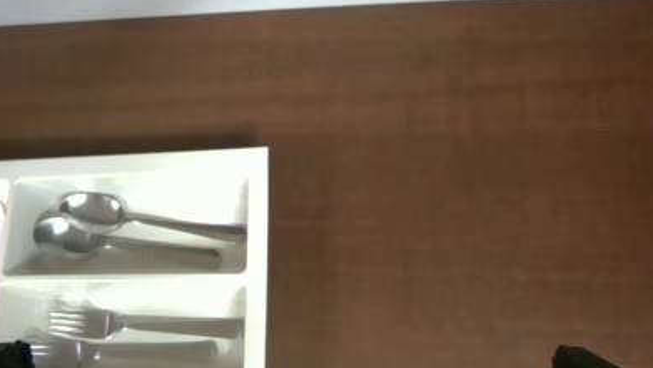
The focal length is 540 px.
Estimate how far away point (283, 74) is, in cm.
57.9
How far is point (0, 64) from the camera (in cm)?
65.0
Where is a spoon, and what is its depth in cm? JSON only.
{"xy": [60, 240], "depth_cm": 53.2}
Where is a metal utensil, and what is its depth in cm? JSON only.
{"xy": [97, 211], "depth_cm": 54.2}
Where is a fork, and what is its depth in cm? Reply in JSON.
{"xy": [94, 325], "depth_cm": 52.0}
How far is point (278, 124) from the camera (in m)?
0.562
